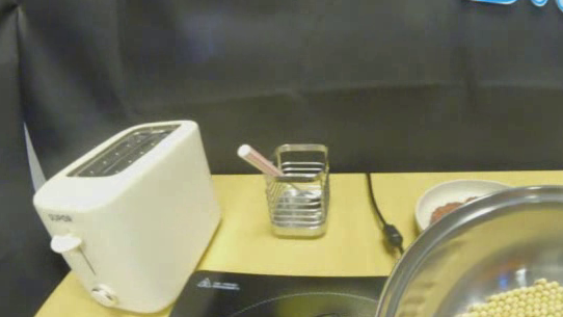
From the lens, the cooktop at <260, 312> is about 27.2 cm away.
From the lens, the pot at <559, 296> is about 16.1 cm away.
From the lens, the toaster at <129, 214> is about 28.8 cm away.
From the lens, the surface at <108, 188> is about 28.1 cm away.
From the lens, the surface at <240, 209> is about 54.9 cm away.
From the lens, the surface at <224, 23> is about 54.6 cm away.
